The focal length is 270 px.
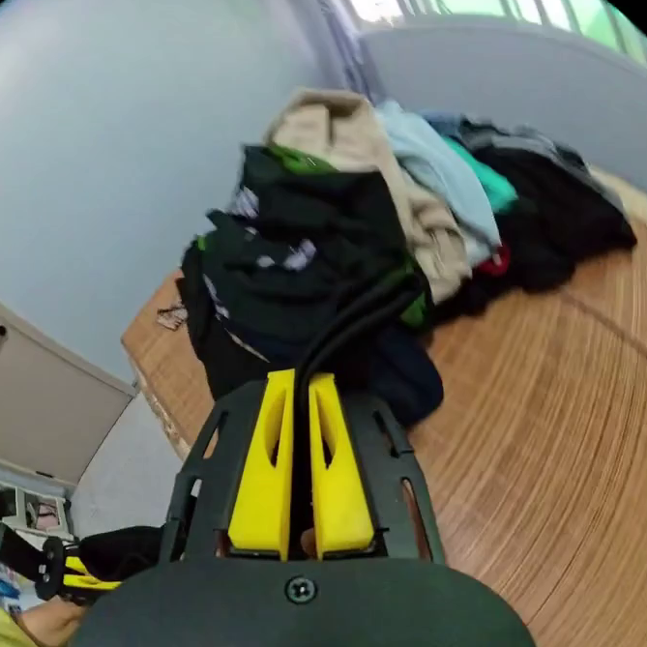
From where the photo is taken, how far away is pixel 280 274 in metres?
0.530

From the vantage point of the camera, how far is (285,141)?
0.522 metres

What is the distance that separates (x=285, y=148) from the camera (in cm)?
50.5

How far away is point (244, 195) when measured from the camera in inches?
21.54

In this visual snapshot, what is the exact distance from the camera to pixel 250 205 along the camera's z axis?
539 millimetres

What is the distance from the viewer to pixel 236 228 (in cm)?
58.0
